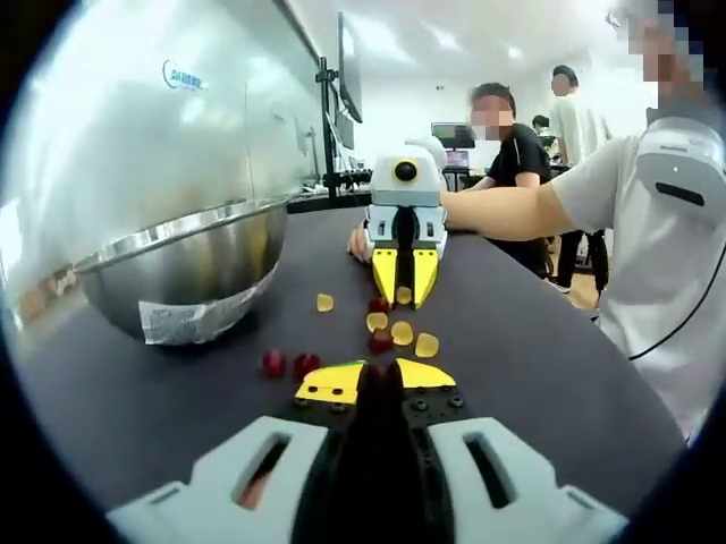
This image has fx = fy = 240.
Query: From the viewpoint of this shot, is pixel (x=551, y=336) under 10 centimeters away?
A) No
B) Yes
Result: A) No
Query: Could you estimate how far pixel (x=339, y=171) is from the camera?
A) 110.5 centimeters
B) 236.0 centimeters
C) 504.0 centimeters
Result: A) 110.5 centimeters
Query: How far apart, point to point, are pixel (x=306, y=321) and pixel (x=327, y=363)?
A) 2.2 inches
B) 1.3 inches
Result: A) 2.2 inches
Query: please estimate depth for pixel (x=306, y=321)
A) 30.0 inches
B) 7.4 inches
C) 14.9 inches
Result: B) 7.4 inches
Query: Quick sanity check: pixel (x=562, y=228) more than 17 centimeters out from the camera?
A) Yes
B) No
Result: A) Yes
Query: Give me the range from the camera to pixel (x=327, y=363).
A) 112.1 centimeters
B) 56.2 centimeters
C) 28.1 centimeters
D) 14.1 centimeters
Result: D) 14.1 centimeters
